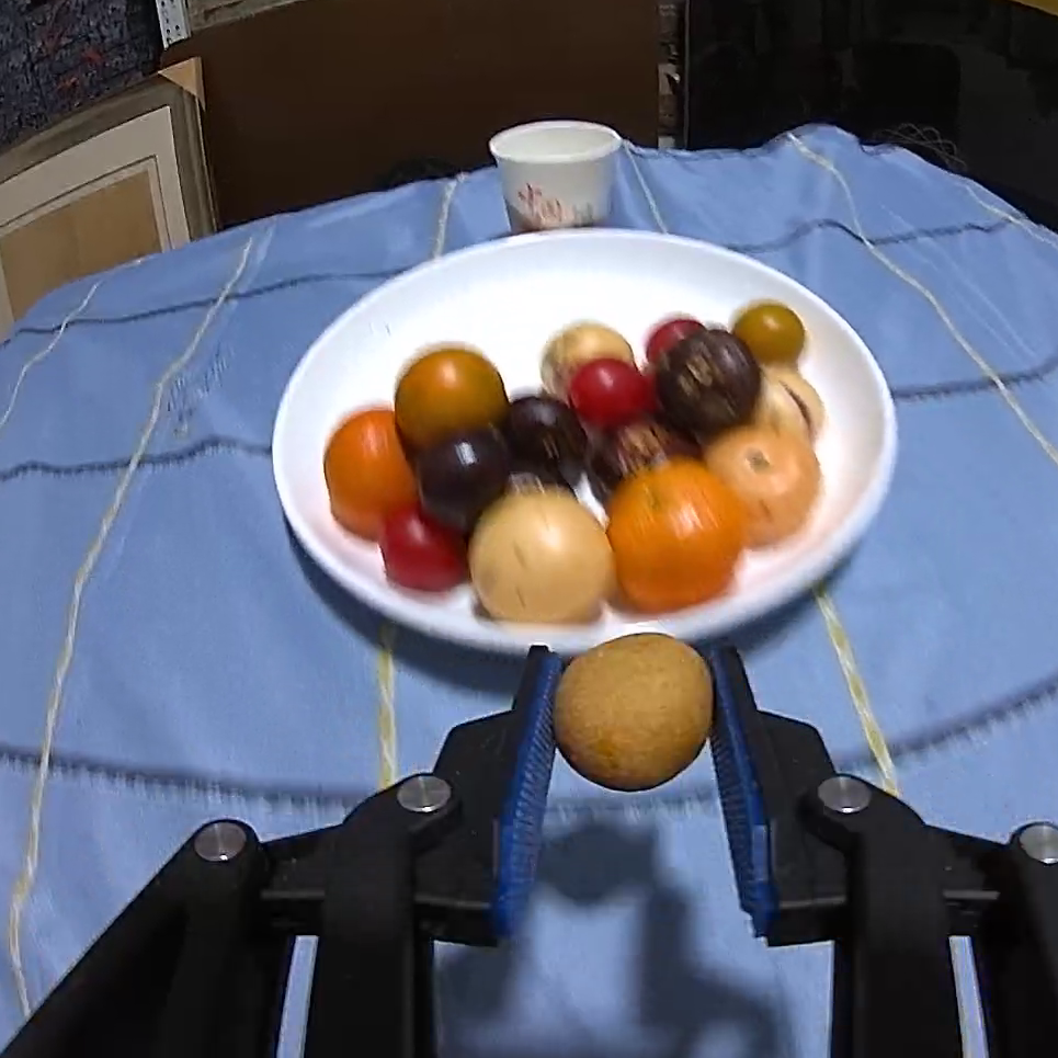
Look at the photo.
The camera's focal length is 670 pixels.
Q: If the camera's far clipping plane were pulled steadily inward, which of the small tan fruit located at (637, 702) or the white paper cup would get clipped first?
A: the white paper cup
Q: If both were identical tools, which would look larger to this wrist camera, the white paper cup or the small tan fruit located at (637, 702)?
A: the small tan fruit
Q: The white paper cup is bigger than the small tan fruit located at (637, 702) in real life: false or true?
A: true
